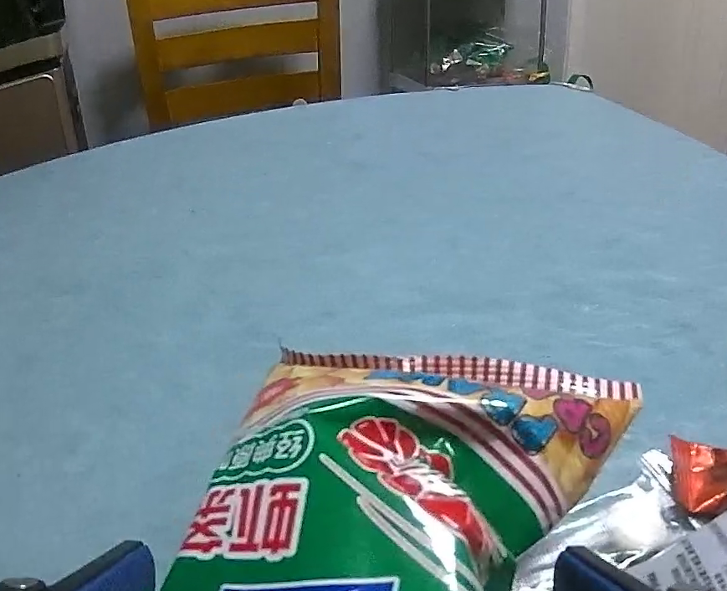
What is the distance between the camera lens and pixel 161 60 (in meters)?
1.145

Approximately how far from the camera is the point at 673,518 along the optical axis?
17.5 cm

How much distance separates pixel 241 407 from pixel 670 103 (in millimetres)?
2381

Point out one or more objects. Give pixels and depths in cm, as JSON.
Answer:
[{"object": "blue-green tablecloth", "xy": [252, 218], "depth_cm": 37.3}, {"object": "green shrimp-chip bag", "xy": [360, 536], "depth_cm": 10.7}]

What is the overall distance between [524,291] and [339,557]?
21.8cm

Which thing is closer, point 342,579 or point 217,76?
point 342,579

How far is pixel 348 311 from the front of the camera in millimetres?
286

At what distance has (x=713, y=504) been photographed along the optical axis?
17.3cm

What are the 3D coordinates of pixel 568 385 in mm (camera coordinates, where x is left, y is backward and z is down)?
(-52, -150, 22)

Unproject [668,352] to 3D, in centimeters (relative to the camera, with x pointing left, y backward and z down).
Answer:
(-14.0, -26.0, 2.2)

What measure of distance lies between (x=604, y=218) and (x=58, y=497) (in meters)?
0.340

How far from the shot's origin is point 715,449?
0.647 ft

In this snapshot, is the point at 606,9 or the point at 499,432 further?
the point at 606,9

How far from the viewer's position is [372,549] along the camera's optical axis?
10.5cm

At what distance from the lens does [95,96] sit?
127.2 cm

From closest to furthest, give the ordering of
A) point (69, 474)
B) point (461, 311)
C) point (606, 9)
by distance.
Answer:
1. point (69, 474)
2. point (461, 311)
3. point (606, 9)

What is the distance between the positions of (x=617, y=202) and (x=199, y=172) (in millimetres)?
297

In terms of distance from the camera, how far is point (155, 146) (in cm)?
50.5
